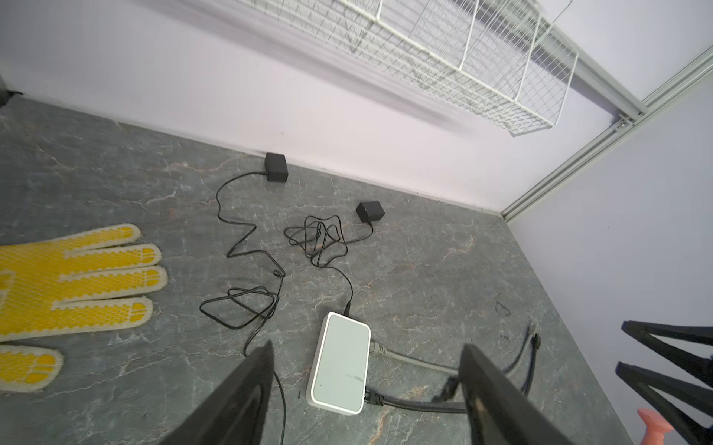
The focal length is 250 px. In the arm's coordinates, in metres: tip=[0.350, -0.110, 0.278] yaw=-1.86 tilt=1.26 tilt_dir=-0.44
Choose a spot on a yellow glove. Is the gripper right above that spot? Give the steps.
Yellow glove: pixel (77, 277)
Going straight down, the gripper lands at: (248, 434)
Gap right in the picture ~ -0.213 m
Gap up in the picture ~ 0.117 m
Picture right, in the arm's axes = (cos(yaw), sin(yaw)) = (cos(-1.86), sin(-1.86)) = (-0.285, -0.958)
Picture up, in the arm's axes = (-sin(yaw), cos(yaw)) = (0.958, -0.285)
Move = gap right * picture right + gap up * picture up = -0.213 * (-0.285, -0.958) + 0.117 * (0.958, -0.285) = (0.173, 0.171) m
New position = tip + move = (0.350, -0.110) + (0.173, 0.171) = (0.523, 0.061) m
Distance to move = sqrt(0.173**2 + 0.171**2) = 0.243 m
Lined up (within 0.02 m)? 0.243 >= 0.02, so no
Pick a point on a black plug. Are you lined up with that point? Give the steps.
Black plug: pixel (372, 397)
Going straight down, the gripper lands at: (248, 434)
Gap right in the picture ~ 0.149 m
Gap up in the picture ~ 0.042 m
Picture right, in the arm's axes = (cos(yaw), sin(yaw)) = (cos(-1.86), sin(-1.86)) = (-0.285, -0.958)
Picture up, in the arm's axes = (-sin(yaw), cos(yaw)) = (0.958, -0.285)
Move = gap right * picture right + gap up * picture up = 0.149 * (-0.285, -0.958) + 0.042 * (0.958, -0.285) = (-0.002, -0.155) m
New position = tip + move = (0.350, -0.110) + (-0.002, -0.155) = (0.348, -0.265) m
Distance to move = sqrt((-0.002)**2 + (-0.155)**2) = 0.155 m
Lined up (within 0.02 m)? 0.155 >= 0.02, so no
